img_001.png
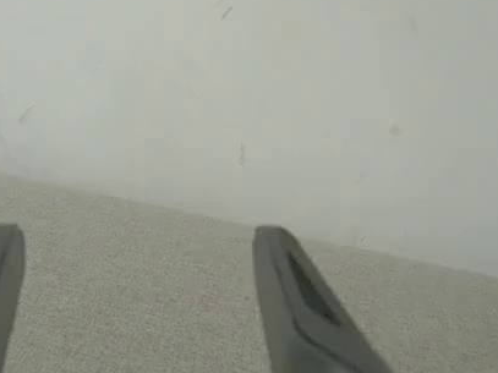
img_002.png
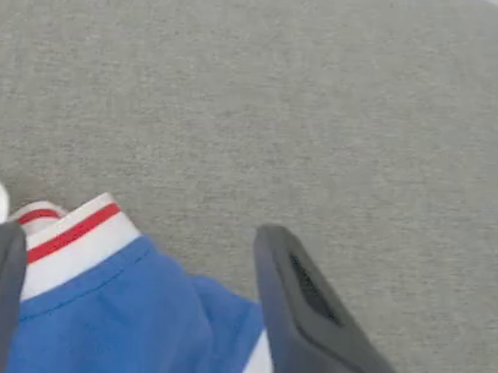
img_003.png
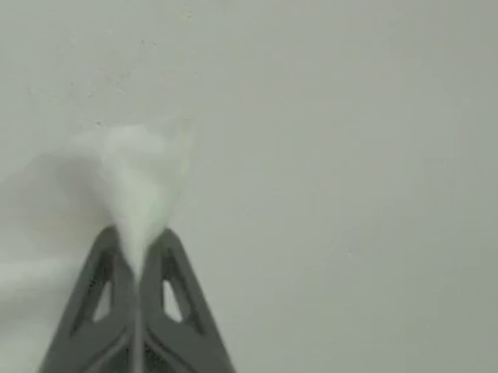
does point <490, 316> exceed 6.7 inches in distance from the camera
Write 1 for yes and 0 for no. 1
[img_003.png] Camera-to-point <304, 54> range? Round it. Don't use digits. Ten inches.
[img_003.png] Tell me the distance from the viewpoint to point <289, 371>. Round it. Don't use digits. Ten inches.
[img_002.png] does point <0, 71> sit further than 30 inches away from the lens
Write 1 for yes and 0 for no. 0
